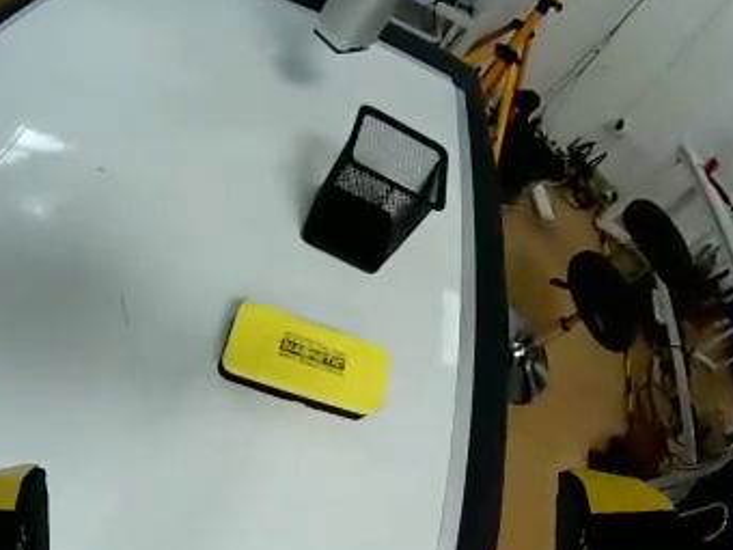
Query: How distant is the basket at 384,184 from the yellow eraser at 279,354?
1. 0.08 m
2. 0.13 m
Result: 2.
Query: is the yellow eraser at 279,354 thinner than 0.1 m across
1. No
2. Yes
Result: 2.
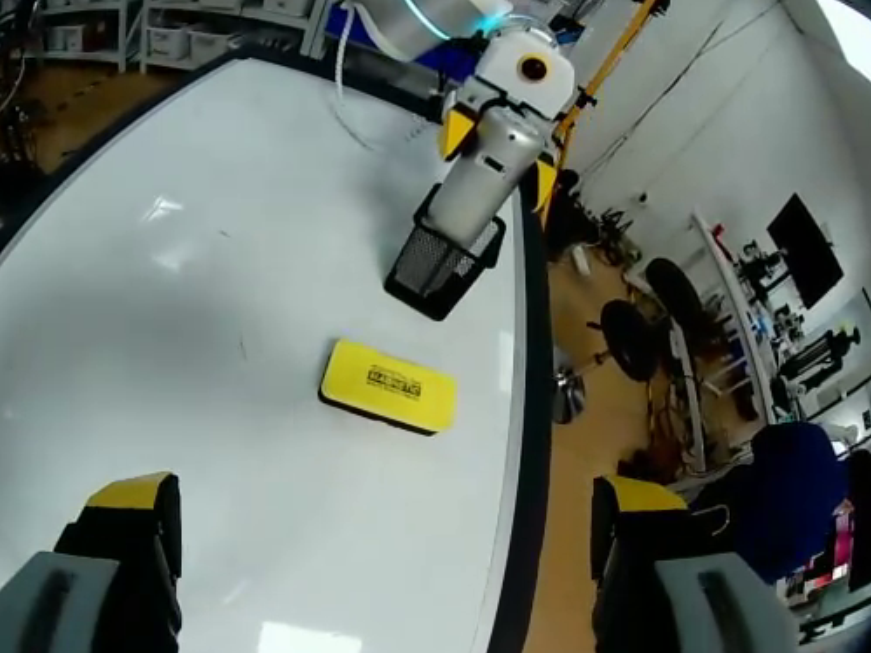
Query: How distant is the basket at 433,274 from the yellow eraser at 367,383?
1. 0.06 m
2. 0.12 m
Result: 2.
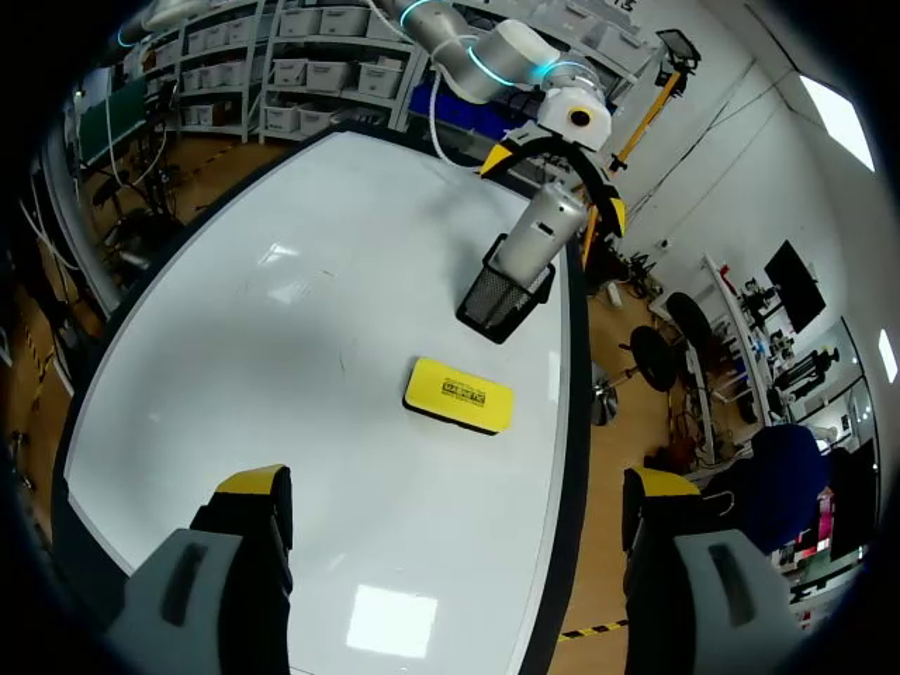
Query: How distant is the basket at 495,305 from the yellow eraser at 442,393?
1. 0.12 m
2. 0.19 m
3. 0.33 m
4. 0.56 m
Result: 1.
